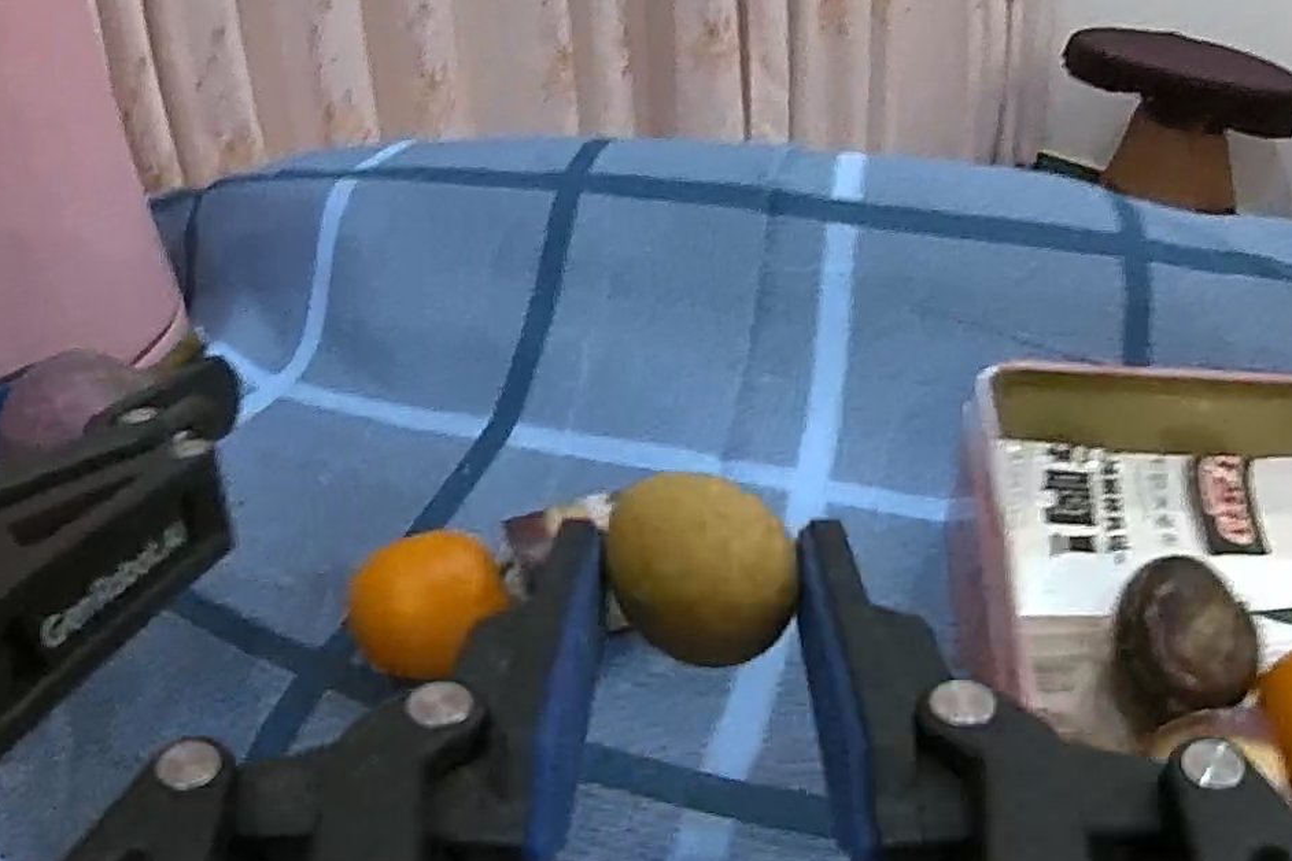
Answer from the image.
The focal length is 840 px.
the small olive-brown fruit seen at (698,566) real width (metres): 0.026
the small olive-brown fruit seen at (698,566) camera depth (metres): 0.107
